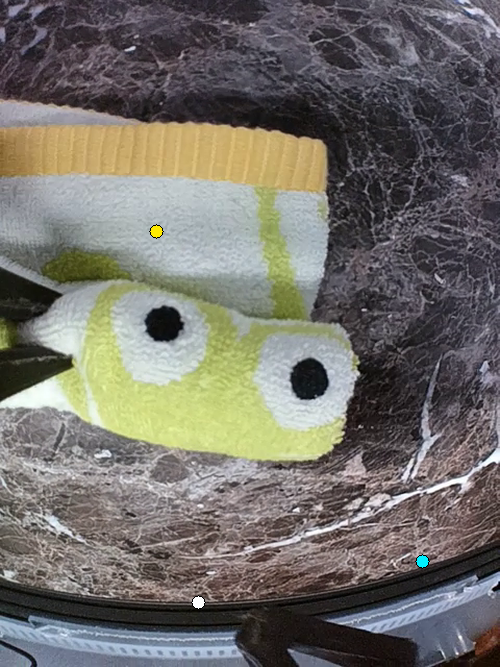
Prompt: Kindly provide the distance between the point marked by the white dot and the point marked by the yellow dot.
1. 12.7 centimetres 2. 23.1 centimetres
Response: 2

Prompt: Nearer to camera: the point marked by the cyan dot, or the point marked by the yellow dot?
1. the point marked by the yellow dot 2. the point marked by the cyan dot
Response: 1

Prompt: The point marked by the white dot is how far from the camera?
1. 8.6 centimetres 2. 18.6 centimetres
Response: 2

